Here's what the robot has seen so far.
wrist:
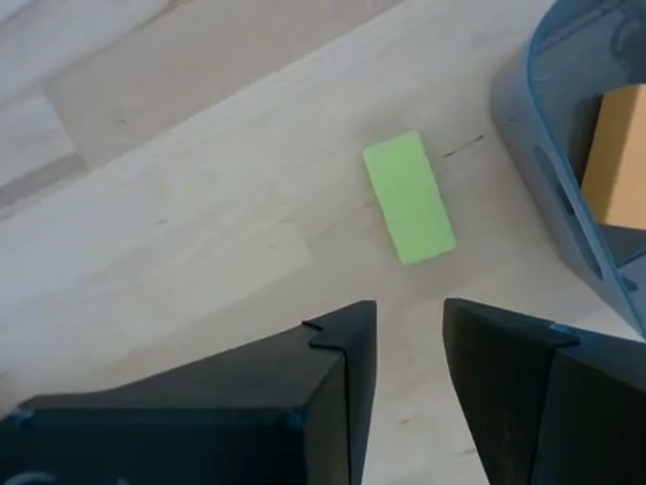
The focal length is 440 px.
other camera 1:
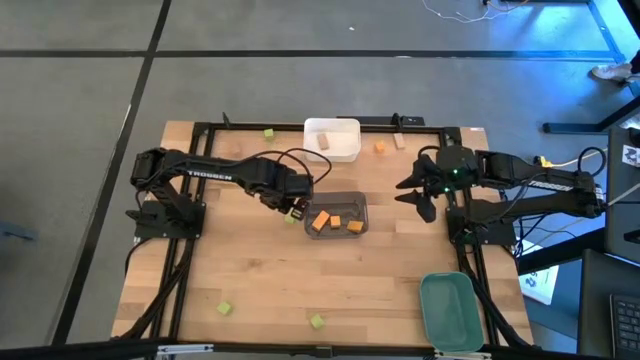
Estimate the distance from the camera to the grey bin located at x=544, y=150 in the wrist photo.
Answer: Roughly 0.148m
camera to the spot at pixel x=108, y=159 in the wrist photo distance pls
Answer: Roughly 0.235m
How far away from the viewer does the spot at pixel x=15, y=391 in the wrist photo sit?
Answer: Roughly 0.270m
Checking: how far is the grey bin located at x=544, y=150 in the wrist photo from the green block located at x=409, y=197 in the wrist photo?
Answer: Roughly 0.071m
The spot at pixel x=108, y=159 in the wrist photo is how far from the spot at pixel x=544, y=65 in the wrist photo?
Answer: Roughly 0.224m
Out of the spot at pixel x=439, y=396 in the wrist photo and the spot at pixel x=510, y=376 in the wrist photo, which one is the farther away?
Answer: The spot at pixel x=439, y=396 in the wrist photo
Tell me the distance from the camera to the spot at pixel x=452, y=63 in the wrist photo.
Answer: Roughly 0.208m
